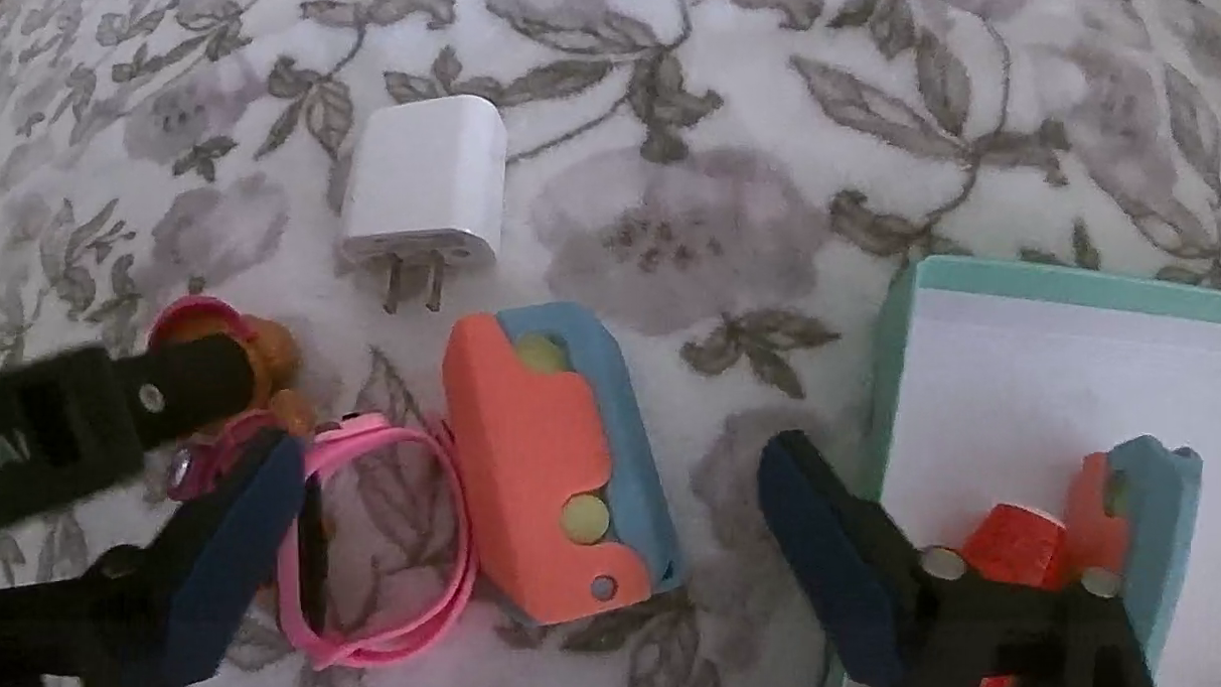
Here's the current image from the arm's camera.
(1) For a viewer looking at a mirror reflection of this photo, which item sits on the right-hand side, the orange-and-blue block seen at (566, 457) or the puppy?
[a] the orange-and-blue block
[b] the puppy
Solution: [b] the puppy
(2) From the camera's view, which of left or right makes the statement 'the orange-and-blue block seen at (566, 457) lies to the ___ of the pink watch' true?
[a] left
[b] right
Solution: [b] right
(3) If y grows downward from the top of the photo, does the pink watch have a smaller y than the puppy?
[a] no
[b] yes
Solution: [a] no
